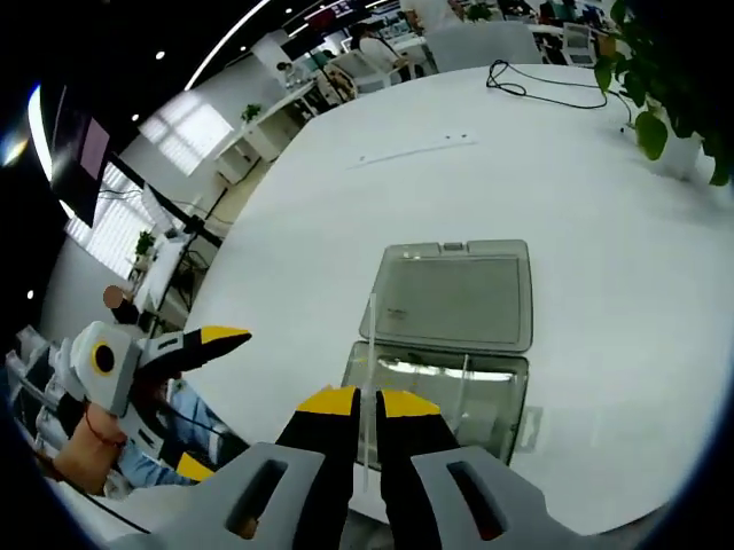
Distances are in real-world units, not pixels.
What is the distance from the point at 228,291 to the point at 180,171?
15.777 ft

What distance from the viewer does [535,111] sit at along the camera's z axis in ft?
1.060

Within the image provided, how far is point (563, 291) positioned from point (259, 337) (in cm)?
42.9

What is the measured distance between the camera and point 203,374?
410 mm

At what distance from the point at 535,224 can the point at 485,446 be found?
0.815ft

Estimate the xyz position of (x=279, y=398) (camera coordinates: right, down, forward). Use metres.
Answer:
(-0.122, 0.162, 0.292)

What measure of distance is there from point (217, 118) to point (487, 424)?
5.927 meters

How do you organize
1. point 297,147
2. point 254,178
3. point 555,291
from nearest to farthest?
1. point 555,291
2. point 297,147
3. point 254,178

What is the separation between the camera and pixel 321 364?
0.287 metres

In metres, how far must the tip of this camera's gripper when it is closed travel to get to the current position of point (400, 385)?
0.116

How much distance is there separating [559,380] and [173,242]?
41.85 inches

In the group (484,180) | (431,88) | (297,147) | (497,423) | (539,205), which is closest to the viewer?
(497,423)

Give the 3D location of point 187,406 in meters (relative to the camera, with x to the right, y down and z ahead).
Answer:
(-0.696, 0.485, 0.652)

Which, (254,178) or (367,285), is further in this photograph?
(254,178)

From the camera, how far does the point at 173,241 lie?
2.229 ft

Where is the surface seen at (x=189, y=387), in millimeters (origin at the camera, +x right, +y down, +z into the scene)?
(-719, 433, 718)

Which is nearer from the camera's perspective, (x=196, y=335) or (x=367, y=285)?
(x=196, y=335)

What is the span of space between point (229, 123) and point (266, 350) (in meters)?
5.678

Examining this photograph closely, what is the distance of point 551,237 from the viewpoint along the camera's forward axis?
0.717ft

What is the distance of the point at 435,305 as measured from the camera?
0.229m

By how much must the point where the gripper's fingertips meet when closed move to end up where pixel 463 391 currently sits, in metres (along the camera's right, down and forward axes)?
(0.085, 0.041, 0.071)

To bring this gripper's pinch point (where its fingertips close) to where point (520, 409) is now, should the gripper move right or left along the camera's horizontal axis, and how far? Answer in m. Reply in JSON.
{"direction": "right", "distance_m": 0.106}

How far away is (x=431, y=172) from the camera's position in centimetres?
36.4

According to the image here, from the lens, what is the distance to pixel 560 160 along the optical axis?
25.1 cm

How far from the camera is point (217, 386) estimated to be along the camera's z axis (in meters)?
0.368

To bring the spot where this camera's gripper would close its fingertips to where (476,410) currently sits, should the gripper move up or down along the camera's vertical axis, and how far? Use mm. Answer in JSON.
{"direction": "down", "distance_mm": 56}

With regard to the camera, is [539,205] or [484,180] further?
[484,180]
